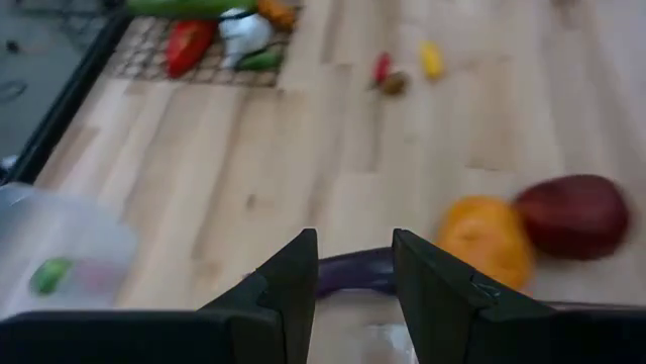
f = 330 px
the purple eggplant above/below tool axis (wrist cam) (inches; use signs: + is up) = -3.9
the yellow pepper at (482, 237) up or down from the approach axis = down
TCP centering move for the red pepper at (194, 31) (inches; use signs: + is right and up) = (-7.4, +3.9)
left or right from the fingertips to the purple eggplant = right
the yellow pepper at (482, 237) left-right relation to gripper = right
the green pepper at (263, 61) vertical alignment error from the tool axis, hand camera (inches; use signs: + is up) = +2.4
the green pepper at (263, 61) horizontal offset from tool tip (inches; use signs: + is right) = -3.6
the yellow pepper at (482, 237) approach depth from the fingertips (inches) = 4.5
